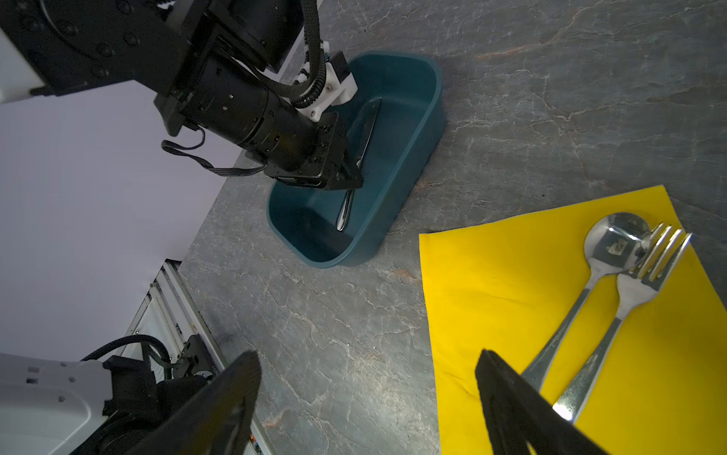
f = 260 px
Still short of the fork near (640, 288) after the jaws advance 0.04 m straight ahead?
Yes
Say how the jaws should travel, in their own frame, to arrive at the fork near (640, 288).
0.202 m to the right, 0.040 m down and 0.082 m forward
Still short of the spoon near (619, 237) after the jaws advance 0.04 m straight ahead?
Yes
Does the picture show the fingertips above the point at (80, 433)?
Yes
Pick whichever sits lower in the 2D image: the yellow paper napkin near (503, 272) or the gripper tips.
The gripper tips
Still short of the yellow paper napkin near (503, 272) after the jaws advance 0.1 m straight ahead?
Yes
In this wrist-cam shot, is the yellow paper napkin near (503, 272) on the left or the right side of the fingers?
Right
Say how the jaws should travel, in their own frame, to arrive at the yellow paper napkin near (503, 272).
0.128 m to the right, 0.060 m down and 0.127 m forward
